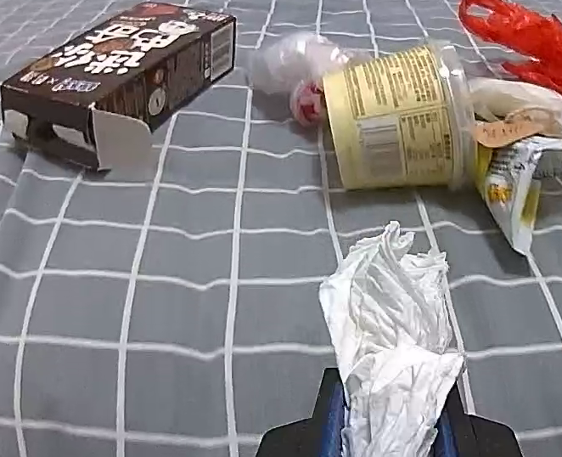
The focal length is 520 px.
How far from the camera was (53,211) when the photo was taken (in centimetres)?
27.0

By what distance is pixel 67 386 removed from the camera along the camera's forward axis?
0.653 ft

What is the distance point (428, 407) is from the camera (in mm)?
95

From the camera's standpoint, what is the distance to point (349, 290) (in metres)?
0.119

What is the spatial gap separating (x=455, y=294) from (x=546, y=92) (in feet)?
0.501

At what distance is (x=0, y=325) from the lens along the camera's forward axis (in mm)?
215

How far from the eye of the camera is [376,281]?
0.119m

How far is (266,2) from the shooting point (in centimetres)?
53.5

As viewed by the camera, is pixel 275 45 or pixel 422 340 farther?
pixel 275 45

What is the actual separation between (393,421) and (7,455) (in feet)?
0.593

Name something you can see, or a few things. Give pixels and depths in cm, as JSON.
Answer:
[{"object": "crumpled white tissue", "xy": [390, 384], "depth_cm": 10.2}]

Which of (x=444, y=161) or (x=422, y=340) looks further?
(x=444, y=161)

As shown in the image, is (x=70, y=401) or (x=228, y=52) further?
(x=228, y=52)

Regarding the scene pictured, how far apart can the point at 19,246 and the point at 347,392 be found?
0.690 feet

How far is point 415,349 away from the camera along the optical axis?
0.106 meters

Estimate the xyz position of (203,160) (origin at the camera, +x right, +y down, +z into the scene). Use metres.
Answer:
(-0.047, -0.041, 0.310)

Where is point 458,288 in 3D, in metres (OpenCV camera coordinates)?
(0.080, 0.027, 0.227)

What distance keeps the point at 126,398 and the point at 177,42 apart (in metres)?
0.226
